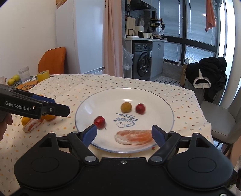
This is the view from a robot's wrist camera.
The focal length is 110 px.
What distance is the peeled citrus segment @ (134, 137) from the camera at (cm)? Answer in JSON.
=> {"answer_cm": 18.2}
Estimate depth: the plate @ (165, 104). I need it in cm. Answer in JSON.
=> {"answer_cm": 25.1}
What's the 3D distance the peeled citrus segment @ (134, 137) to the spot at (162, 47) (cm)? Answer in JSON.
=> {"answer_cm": 254.2}
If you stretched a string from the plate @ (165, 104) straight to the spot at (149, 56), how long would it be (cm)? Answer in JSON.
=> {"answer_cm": 189.9}
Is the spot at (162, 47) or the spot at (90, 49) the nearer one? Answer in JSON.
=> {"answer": "spot at (90, 49)"}
